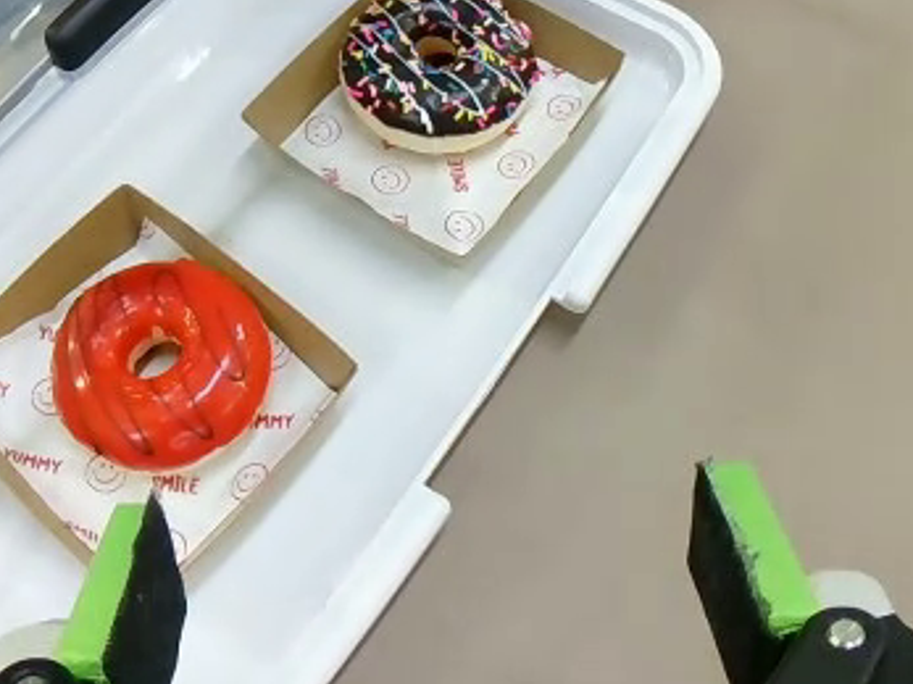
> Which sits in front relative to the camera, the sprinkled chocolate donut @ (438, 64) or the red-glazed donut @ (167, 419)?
red-glazed donut
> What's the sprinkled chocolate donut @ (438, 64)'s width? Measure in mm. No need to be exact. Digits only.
90
